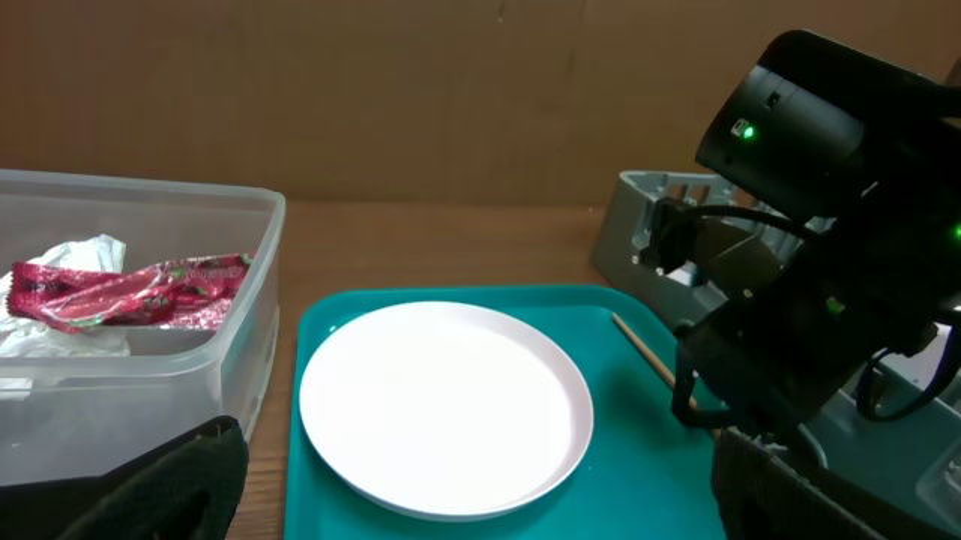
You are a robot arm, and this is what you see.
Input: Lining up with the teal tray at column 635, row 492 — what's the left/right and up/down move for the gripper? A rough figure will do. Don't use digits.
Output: right four inches and down seven inches
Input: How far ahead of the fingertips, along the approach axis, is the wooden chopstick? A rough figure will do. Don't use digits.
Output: ten inches
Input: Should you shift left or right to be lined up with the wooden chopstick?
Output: right
